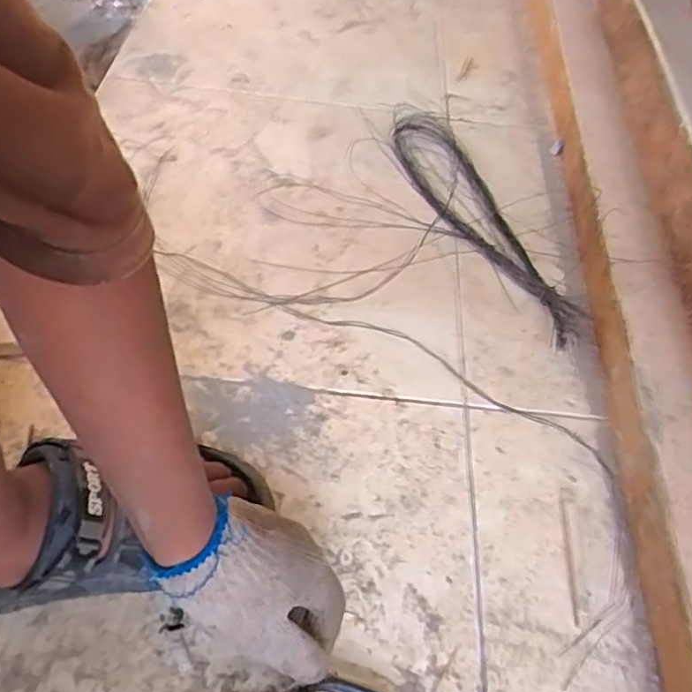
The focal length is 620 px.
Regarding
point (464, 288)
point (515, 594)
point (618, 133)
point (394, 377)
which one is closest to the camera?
point (515, 594)

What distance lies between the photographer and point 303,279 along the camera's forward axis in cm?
68.7

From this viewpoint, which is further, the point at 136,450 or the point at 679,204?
the point at 679,204

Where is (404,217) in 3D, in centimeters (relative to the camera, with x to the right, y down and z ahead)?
(7.0, -15.3, 74.4)

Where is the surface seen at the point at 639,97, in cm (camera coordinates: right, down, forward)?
(35.7, -30.2, 75.7)

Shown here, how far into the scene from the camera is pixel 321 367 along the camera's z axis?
0.62 metres

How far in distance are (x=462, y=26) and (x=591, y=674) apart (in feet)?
3.25

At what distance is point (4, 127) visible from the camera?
0.20 meters

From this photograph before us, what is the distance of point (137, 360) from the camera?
0.30 meters

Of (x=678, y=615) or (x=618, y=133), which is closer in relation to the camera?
(x=678, y=615)

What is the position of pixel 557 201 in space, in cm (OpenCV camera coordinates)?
(26.3, -18.0, 77.6)

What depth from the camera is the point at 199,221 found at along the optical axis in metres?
0.73

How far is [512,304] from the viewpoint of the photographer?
0.68 m

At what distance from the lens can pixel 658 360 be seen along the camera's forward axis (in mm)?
569

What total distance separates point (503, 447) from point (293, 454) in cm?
19.4

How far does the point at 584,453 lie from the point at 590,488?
0.113 ft

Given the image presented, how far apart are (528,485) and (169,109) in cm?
67.4

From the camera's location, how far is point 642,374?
56.2cm

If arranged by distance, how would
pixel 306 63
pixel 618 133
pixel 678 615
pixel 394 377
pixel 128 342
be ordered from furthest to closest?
1. pixel 306 63
2. pixel 618 133
3. pixel 394 377
4. pixel 678 615
5. pixel 128 342

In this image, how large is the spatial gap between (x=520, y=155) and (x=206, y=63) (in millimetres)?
487

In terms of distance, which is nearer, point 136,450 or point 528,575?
point 136,450

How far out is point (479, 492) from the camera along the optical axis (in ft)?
1.81

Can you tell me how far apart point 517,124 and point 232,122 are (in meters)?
0.41
